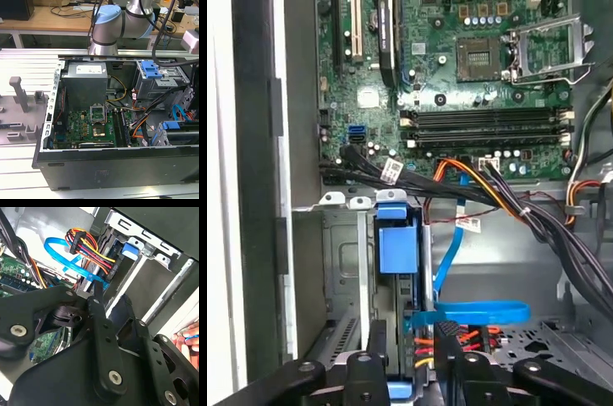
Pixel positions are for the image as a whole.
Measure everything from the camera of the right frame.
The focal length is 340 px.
The depth of the disk located at [397, 245] is 0.192 m.
The distance from the camera to the drive cage located at [337, 271] is 0.345 m.
In this image, the depth of point [537, 225] is roughly 0.275 m.
